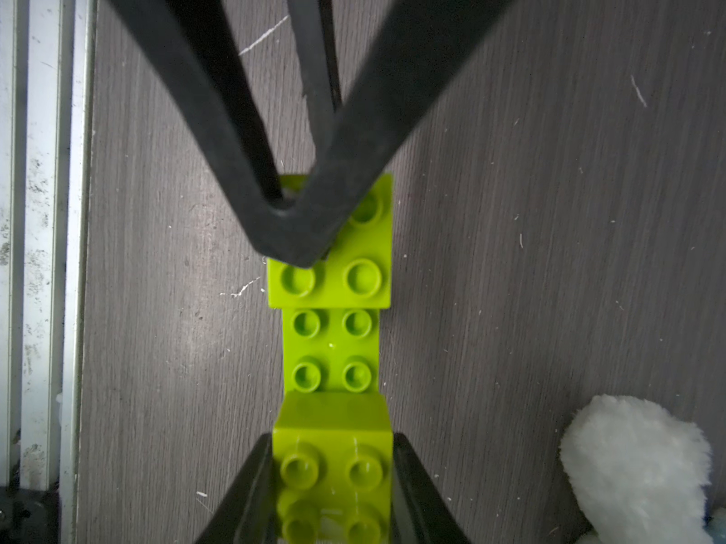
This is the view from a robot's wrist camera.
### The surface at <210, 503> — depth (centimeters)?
22.9 cm

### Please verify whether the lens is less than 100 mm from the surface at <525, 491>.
no

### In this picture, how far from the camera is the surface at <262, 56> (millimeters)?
205 mm

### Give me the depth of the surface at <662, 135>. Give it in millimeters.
234 mm

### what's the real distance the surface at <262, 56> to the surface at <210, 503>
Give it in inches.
12.3 in

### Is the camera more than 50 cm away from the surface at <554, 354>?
no

